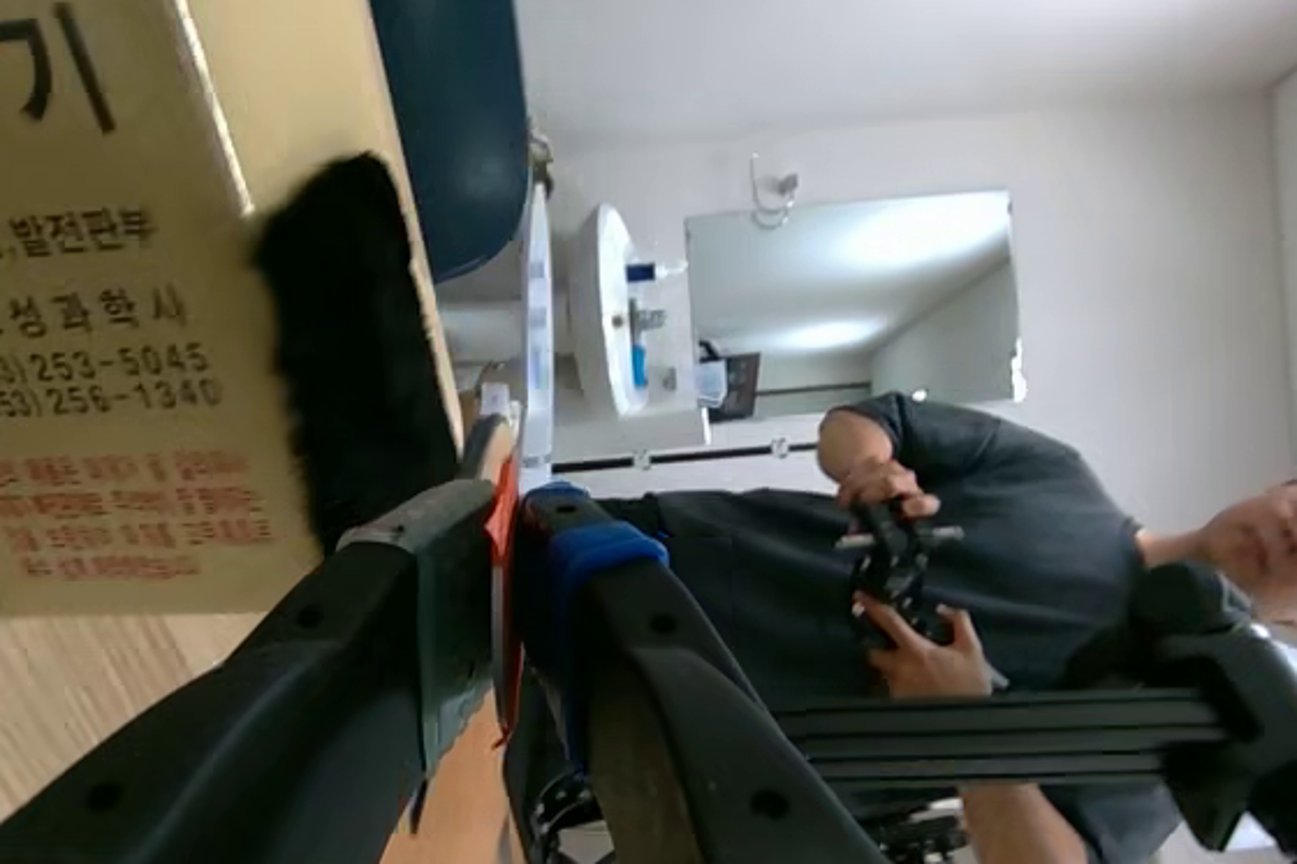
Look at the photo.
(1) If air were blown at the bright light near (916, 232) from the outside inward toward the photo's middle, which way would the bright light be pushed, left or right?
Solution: left
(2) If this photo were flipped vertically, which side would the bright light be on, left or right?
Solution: right
